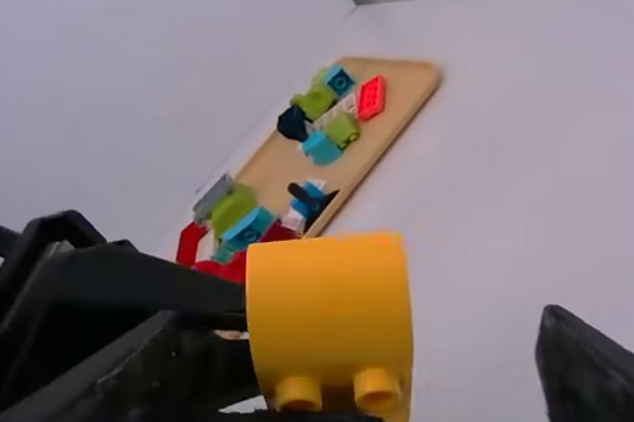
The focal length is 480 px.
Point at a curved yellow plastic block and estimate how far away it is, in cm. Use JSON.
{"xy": [329, 302], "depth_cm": 9.2}
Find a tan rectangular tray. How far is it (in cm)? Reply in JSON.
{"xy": [404, 84], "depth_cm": 56.6}
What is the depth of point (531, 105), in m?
0.40
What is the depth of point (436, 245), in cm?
37.3
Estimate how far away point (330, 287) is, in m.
0.09
